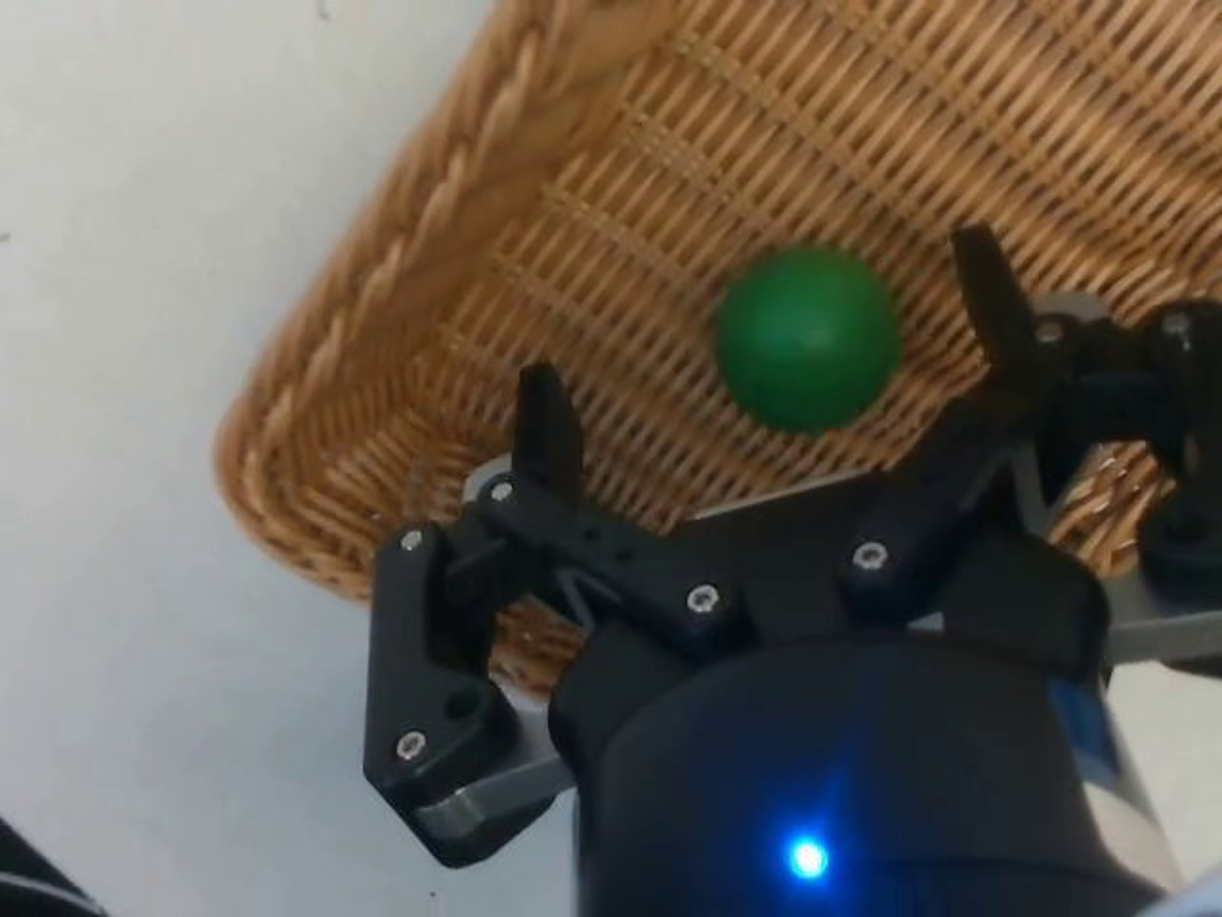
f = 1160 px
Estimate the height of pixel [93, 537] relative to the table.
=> Its height is 0.000m.
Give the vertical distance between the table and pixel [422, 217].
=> It's 0.058m up.
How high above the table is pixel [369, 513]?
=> Its height is 0.044m.
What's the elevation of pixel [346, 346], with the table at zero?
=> Its height is 0.057m.
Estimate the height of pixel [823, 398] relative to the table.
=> Its height is 0.048m.
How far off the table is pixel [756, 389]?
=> It's 0.044m up.
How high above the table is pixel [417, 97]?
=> Its height is 0.000m.
